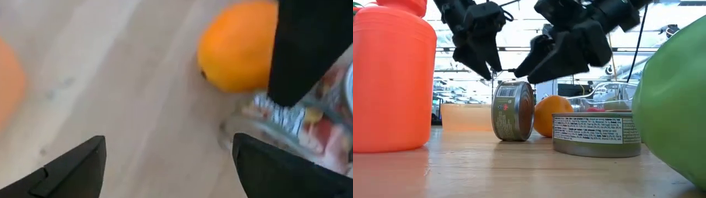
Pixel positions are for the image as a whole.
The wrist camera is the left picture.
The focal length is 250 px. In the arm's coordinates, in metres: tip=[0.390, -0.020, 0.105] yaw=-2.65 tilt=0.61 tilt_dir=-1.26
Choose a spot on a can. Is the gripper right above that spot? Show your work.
Can: at (299, 124)
Where the gripper would land: (142, 153)
Gap right in the picture ~ 0.084 m
Gap up in the picture ~ 0.013 m
Picture right, in the arm's axes = (cos(yaw), sin(yaw)) = (cos(-2.65), sin(-2.65)) = (-0.882, -0.472)
Picture up, in the arm's axes = (-sin(yaw), cos(yaw)) = (0.472, -0.882)
Move = gap right * picture right + gap up * picture up = 0.084 * (-0.882, -0.472) + 0.013 * (0.472, -0.882) = (-0.068, -0.051) m
Target = tip + move = (0.390, -0.020) + (-0.068, -0.051) = (0.322, -0.071) m
Distance to move = sqrt((-0.068)**2 + (-0.051)**2) = 0.085 m
Lined up (within 0.02 m)? 0.085 >= 0.02, so no
